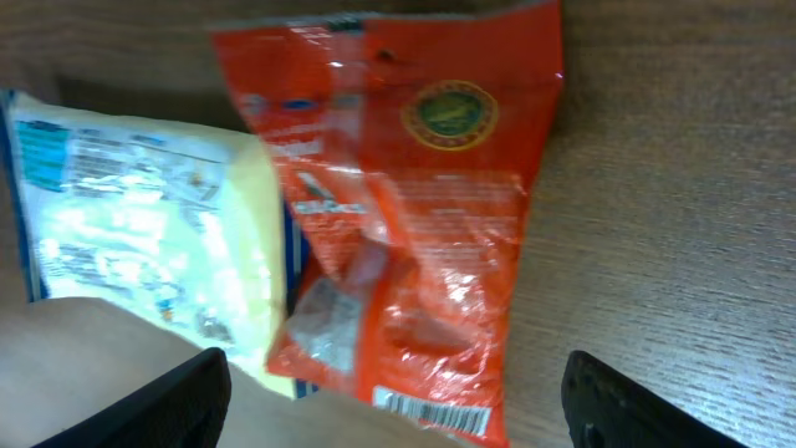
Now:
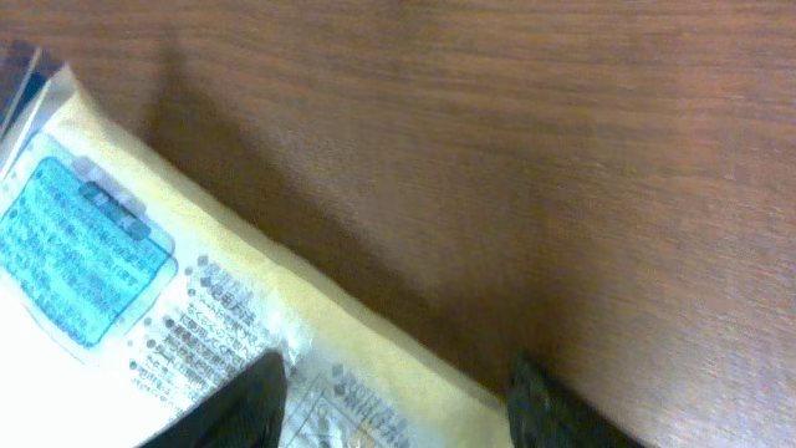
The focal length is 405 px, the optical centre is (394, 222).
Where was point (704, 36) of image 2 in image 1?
out of view
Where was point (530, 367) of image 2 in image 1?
on the gripper
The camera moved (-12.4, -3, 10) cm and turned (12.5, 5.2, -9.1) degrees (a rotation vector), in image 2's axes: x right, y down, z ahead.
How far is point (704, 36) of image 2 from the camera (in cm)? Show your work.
Same point in image 1: out of view, so can't triangulate
Depth ≈ 8.6 cm
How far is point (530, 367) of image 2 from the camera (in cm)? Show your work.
Same point in image 1: it moves with the camera, so can't triangulate
Depth ≈ 8.1 cm
